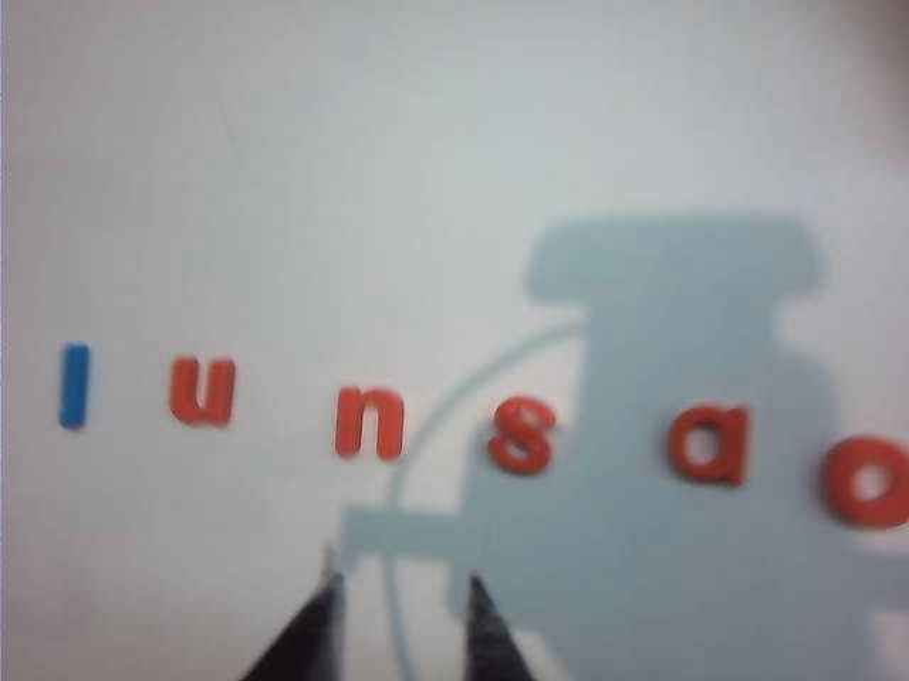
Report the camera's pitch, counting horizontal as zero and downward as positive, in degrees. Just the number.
73
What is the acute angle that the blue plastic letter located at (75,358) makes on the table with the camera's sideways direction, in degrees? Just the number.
89
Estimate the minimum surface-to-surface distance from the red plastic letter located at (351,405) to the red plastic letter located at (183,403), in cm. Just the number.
4.2
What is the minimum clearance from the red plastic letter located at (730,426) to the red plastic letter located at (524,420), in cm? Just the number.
3.4
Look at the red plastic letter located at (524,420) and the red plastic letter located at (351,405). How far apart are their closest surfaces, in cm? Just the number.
3.0
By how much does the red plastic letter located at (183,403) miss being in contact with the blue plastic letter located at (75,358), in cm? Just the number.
3.9
